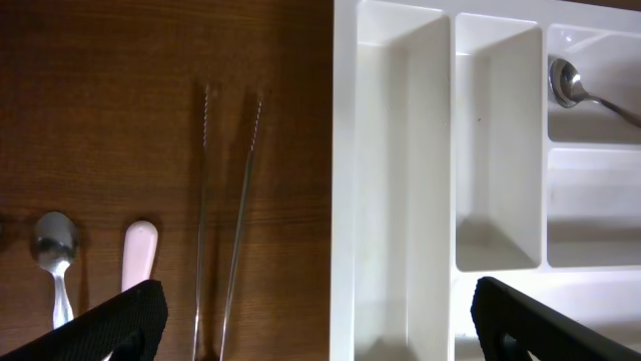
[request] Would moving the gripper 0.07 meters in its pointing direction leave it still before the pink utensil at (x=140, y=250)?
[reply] Yes
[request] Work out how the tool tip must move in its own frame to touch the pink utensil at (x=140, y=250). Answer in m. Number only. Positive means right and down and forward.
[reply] -0.134, 0.079, 0.122
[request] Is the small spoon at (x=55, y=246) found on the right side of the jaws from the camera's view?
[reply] No
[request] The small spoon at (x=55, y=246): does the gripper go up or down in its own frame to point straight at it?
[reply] down
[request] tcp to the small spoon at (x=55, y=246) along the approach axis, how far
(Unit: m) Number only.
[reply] 0.115
